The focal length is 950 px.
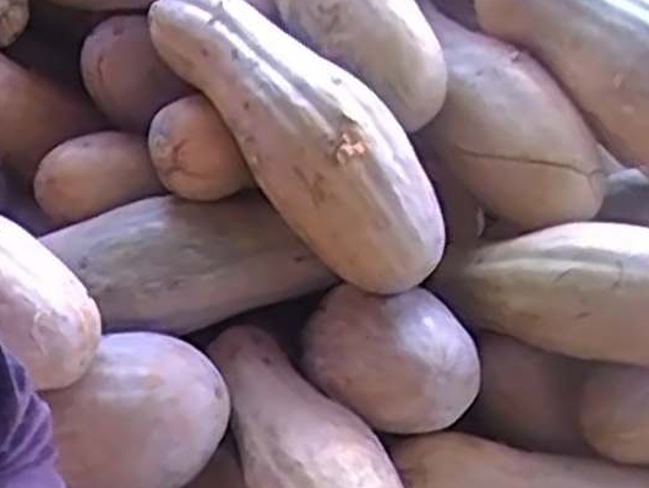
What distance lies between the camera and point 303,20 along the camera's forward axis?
3.022 ft

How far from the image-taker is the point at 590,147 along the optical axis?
953 mm

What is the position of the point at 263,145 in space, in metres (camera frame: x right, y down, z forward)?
(-0.054, -0.088, 0.852)

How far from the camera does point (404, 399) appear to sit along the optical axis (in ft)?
2.78

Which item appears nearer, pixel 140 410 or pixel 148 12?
pixel 140 410

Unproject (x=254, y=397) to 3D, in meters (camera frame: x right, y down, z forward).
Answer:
(-0.067, 0.146, 0.902)

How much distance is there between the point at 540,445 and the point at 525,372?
0.241 ft

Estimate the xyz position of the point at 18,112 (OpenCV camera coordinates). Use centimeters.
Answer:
(-33.1, -14.3, 101.4)

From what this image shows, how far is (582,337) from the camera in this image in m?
0.88

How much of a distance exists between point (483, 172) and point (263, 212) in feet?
0.75

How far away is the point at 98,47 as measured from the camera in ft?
3.33

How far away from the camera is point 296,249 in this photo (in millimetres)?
927

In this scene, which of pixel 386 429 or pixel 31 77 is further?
pixel 31 77

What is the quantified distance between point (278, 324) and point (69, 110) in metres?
0.34

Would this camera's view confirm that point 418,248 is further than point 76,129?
No

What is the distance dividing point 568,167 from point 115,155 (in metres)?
0.46

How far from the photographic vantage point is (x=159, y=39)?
930 mm

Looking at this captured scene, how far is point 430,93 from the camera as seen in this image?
0.91 meters

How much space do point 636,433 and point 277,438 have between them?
1.063 feet

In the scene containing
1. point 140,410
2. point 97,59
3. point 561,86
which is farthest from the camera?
point 97,59

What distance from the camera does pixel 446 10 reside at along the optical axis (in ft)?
3.33

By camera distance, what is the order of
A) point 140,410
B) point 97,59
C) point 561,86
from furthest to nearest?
point 97,59
point 561,86
point 140,410

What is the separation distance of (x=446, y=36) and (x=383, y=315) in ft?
1.06
